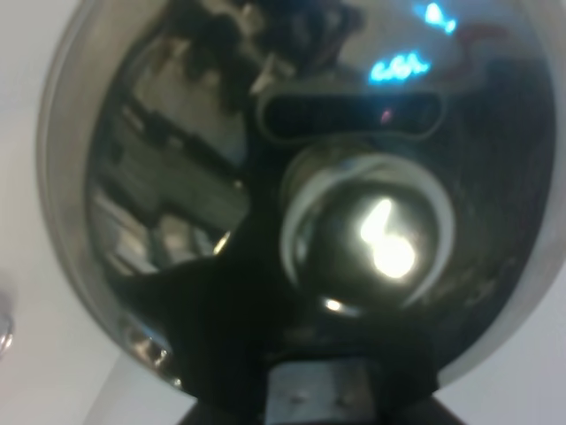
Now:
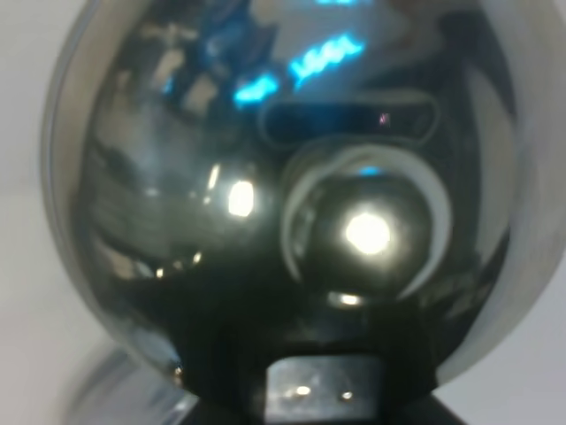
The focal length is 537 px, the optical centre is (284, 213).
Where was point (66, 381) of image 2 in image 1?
out of view
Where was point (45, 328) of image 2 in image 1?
out of view
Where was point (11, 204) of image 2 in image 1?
out of view
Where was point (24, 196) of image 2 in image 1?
out of view
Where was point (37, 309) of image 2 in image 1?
out of view
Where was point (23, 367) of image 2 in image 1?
out of view
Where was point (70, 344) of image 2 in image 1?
out of view
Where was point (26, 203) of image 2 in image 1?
out of view
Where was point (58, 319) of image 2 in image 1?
out of view
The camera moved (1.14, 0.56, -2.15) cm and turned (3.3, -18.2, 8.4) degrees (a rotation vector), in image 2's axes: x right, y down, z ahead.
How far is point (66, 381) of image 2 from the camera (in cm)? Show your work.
Match in image 1: out of view, so can't triangulate
Depth ~ 26.0 cm
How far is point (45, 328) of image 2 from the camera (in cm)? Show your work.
Match in image 1: out of view, so can't triangulate
Depth ~ 23.3 cm
